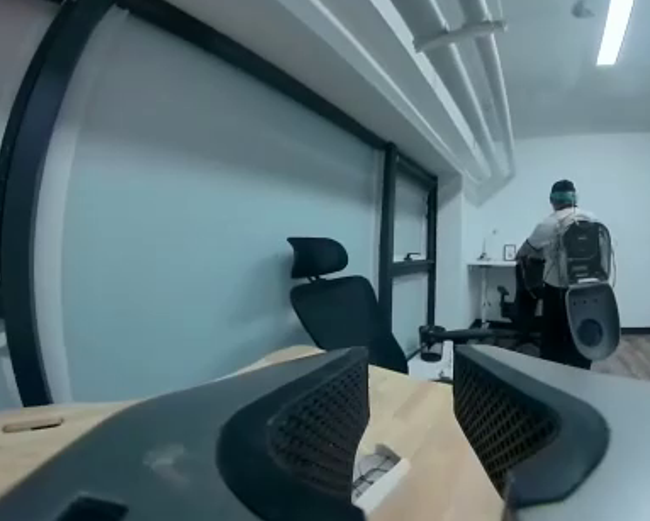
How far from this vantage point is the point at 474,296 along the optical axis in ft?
8.507

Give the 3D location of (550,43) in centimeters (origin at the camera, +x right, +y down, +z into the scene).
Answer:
(211.8, -219.1, 131.3)

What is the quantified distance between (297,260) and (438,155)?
139.6 centimetres

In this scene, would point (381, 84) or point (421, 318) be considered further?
point (421, 318)

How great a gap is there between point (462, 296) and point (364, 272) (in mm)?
1271

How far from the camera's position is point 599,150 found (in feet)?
5.369

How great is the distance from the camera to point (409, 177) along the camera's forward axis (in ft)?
6.362

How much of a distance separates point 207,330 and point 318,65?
3.503ft

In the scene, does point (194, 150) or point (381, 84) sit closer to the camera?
point (194, 150)

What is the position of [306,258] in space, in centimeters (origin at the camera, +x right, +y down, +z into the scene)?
(-7.2, -0.6, 101.2)

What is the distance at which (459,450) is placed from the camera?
312mm

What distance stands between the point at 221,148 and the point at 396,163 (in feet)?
3.746

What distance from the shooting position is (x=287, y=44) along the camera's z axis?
762 mm

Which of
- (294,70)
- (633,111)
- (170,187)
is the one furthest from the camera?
(633,111)

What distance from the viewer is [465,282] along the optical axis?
2.293m

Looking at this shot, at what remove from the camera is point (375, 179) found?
159.9 centimetres

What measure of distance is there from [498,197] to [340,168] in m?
2.381

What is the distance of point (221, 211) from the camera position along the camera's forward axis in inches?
36.31

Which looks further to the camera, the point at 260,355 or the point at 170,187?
the point at 260,355

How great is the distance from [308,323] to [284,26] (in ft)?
3.219

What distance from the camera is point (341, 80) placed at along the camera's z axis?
95.2 cm

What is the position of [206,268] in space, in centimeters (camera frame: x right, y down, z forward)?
(-41.0, 3.5, 90.6)

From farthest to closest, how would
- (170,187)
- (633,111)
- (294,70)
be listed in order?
(633,111) > (294,70) > (170,187)
